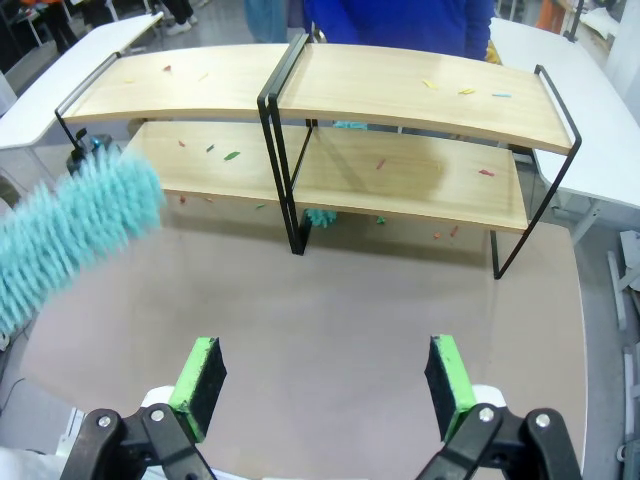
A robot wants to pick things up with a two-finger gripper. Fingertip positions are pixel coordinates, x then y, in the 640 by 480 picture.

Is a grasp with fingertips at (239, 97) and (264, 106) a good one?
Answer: No

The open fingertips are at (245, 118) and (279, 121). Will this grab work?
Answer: No

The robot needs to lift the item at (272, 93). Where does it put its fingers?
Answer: [[267, 74], [303, 73]]

